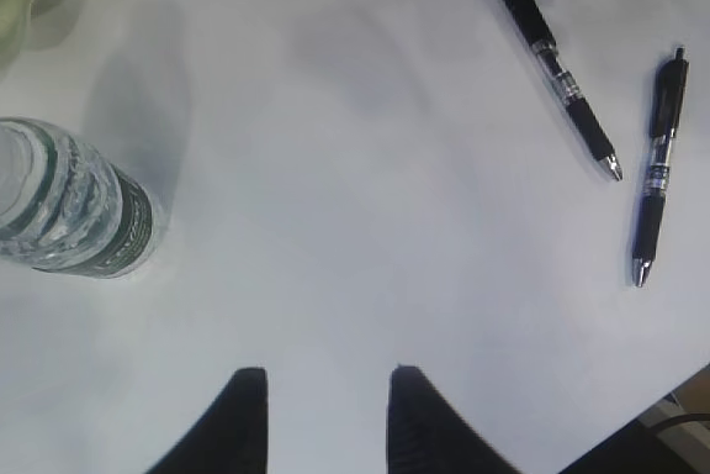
Operator: In pixel coordinates, is x of the bottle at (26, 188) minus x of the pen at (673, 74) negative or positive?
Robot: Negative
Operator: Which of the pen at (673, 74) or the bottle at (26, 188) sits with a smaller gap to the image's lower border?
Robot: The bottle
Operator: To pass between the bottle at (26, 188) and the pen at (673, 74) without going around either, which side of the pen at (673, 74) should the fingers skim past, right or left?
Robot: Left
Operator: In image coordinates where y increases downward, which object has the smaller y value: the pen at (673, 74) or the bottle at (26, 188)?
Robot: The pen
Operator: If depth is the z coordinate along the optical axis, pointing away from the lens, is the depth of the pen at (673, 74) higher than that of the bottle at (26, 188)?
Robot: Yes
Operator: A robot reported the bottle at (26, 188) as the less distant object compared with the pen at (673, 74). Was that report accurate?
Robot: Yes
